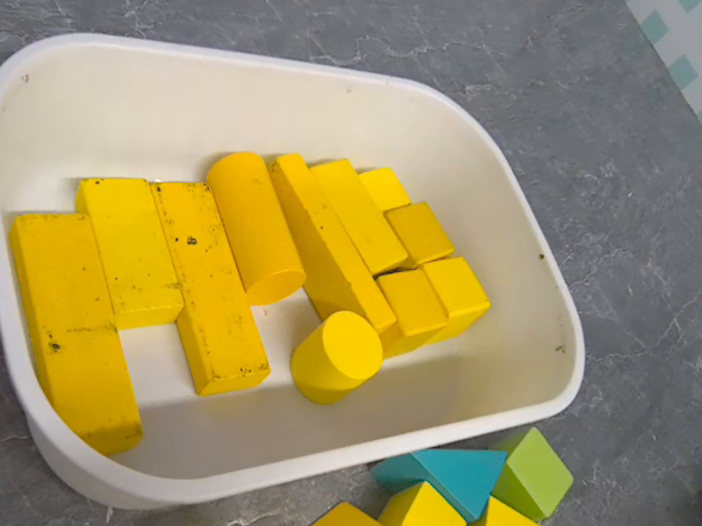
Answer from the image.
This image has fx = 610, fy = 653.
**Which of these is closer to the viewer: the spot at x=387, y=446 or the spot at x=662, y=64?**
the spot at x=387, y=446

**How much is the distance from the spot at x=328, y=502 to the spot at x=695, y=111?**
657 mm

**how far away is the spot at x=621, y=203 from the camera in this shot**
521 mm

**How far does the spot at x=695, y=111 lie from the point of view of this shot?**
746 mm

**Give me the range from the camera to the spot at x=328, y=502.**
253 mm

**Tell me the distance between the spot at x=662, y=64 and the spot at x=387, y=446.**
640 mm

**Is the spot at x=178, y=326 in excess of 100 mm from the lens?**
yep

